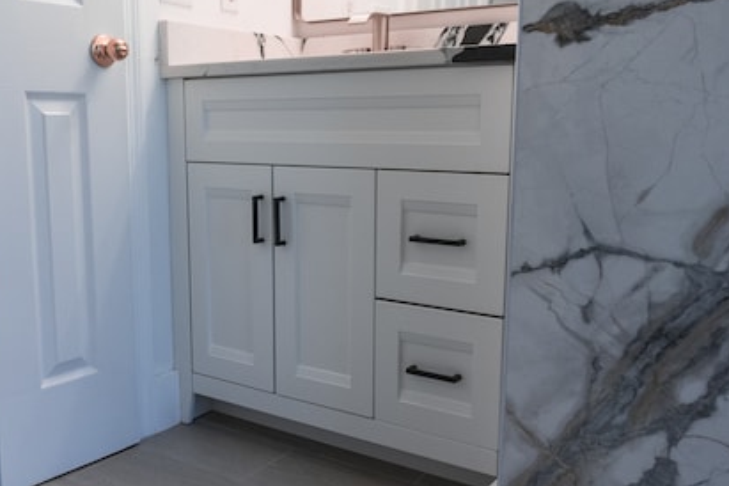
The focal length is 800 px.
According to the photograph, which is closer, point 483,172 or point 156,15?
point 483,172

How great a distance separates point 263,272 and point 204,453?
17.3 inches

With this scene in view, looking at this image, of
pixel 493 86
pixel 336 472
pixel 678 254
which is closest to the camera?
pixel 678 254

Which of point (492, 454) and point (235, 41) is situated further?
point (235, 41)

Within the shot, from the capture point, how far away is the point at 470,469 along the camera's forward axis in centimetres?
159

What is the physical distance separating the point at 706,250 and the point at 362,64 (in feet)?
2.41

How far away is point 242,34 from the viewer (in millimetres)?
2054

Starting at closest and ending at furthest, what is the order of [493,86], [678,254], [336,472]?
[678,254], [493,86], [336,472]

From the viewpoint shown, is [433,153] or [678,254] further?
[433,153]

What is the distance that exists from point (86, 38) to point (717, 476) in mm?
1392

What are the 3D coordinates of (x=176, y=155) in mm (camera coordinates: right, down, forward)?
(-447, -209, 1874)

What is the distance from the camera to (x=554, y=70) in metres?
1.21

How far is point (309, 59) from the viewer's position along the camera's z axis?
5.38 ft

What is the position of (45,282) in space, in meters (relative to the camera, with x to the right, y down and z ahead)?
(-0.66, 0.08, 1.61)

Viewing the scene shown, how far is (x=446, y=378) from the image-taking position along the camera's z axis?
1.57 m

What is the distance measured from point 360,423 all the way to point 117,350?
573mm

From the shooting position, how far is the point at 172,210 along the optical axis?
1.90 m

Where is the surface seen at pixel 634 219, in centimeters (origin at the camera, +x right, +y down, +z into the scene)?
(38, -3, 118)

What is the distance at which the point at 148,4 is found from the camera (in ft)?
5.85

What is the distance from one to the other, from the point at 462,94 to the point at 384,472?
0.83 metres

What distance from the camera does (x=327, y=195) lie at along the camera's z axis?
5.52 ft

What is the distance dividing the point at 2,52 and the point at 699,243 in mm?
1249

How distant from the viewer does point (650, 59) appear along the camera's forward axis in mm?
1139
